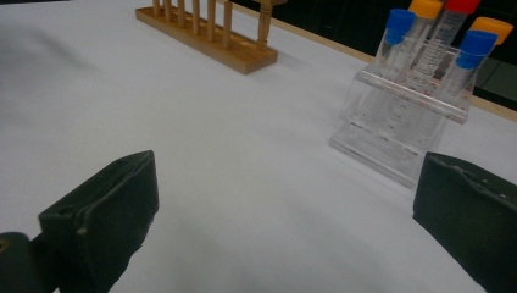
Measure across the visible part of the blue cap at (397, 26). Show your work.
Actual size ≈ 1.4 cm
Edge pixels: (386, 23), (407, 30)
Size in the image = √((407 - 386)² + (30 - 23)²) = 22 px
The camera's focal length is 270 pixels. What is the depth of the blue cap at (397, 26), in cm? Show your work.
Distance = focal length × actual size / size in the image = 270 × 1.4 / 22 = 17.2 cm
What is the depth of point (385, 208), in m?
0.200
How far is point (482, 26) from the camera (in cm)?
17.1
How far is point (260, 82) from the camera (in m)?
0.323
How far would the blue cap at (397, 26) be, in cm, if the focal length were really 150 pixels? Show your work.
Distance = focal length × actual size / size in the image = 150 × 1.4 / 22 = 9.5 cm
